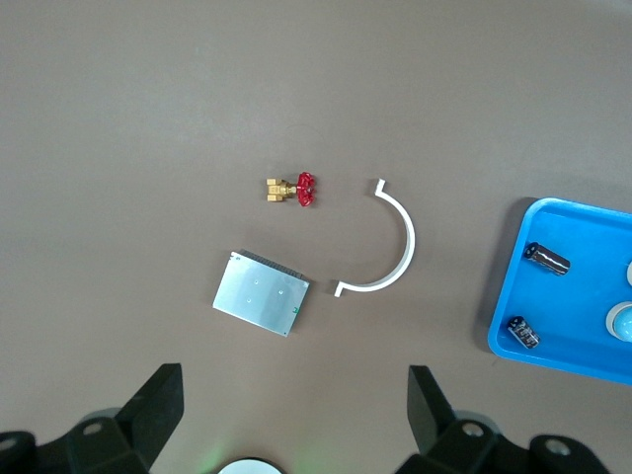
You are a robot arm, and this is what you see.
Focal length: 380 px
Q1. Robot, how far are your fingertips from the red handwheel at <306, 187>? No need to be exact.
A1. 0.43 meters

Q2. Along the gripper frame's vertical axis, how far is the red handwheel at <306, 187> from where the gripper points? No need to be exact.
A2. 0.11 meters up

